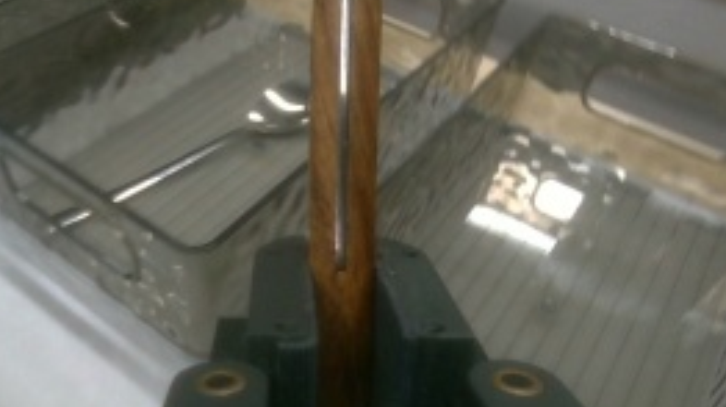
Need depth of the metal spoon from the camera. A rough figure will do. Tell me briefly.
The distance from the camera to the metal spoon is 0.35 m.
